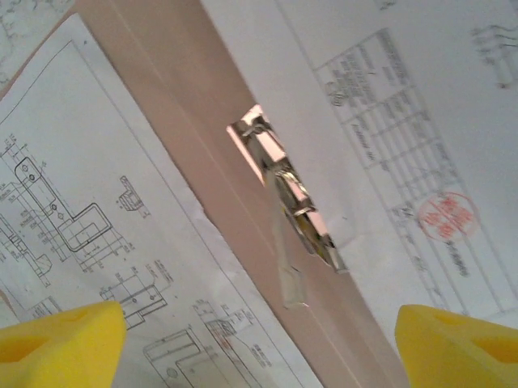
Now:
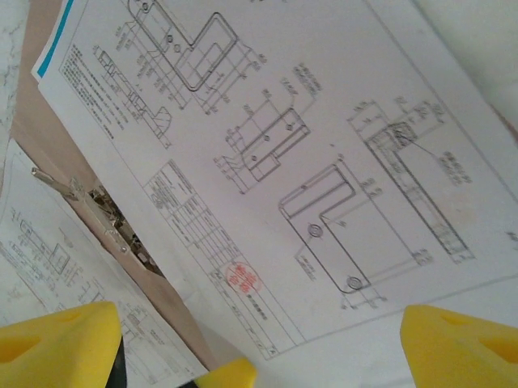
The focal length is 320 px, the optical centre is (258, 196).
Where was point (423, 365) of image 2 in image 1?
on the gripper
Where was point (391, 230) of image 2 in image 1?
out of view
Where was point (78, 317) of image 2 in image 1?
on the gripper
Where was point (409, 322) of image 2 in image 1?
on the gripper
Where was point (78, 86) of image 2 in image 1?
out of view
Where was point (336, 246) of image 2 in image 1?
out of view
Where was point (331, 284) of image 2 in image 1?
out of view
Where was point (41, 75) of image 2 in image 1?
out of view
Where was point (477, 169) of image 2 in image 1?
out of view
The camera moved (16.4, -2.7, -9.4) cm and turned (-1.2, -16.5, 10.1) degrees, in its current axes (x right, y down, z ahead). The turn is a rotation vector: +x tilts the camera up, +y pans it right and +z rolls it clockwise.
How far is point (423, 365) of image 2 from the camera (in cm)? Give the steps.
Match in image 1: it moves with the camera, so can't triangulate
Depth by eye ~ 8.3 cm
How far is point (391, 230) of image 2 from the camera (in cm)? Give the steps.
Match in image 1: out of view, so can't triangulate
Depth by eye ~ 15.3 cm
